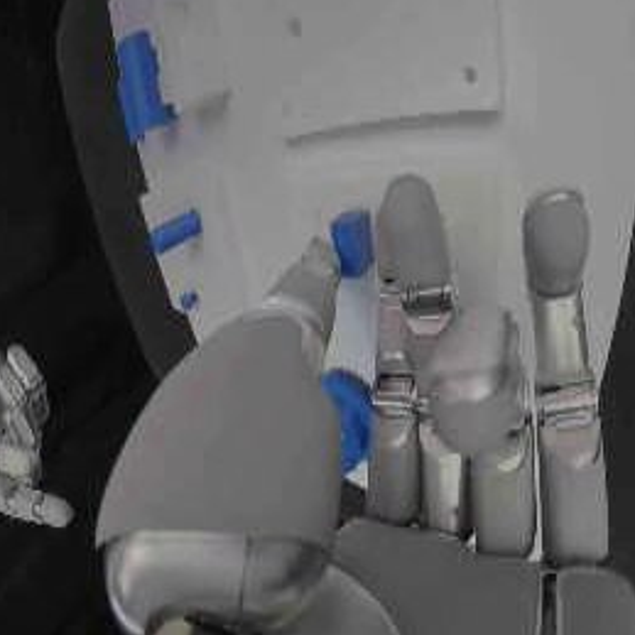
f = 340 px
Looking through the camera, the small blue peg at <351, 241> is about 14 centimetres away.
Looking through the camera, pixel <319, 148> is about 16 centimetres away.
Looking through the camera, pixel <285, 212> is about 19 centimetres away.
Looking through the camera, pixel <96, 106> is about 37 centimetres away.
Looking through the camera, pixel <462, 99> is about 10 centimetres away.
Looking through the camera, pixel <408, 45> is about 10 centimetres away.
